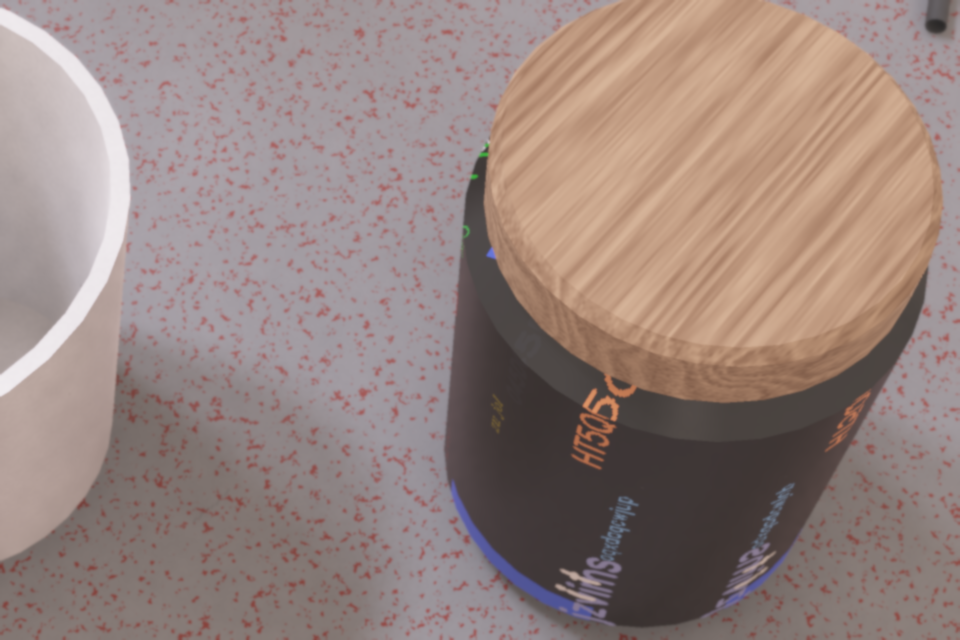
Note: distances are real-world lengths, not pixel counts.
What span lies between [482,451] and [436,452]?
0.164ft

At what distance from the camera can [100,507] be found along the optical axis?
1.088ft

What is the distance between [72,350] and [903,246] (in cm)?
12.9

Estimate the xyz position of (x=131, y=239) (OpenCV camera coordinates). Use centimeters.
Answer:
(-7.6, -1.8, 36.3)

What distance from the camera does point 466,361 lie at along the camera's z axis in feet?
0.92

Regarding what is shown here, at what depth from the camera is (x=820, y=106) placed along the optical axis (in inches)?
10.08

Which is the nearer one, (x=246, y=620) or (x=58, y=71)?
(x=58, y=71)

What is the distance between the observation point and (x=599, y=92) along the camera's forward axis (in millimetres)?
255

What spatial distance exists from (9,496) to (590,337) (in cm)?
11.6

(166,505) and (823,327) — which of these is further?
(166,505)

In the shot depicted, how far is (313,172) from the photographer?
375 millimetres

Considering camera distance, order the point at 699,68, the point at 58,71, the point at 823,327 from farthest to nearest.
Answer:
1. the point at 58,71
2. the point at 699,68
3. the point at 823,327

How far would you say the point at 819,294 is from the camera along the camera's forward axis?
23.9 cm

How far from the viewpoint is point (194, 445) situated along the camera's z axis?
0.34m

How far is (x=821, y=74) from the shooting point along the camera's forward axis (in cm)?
25.9

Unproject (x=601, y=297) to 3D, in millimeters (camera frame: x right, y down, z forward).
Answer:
(17, -3, 237)

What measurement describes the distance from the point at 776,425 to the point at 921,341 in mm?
124
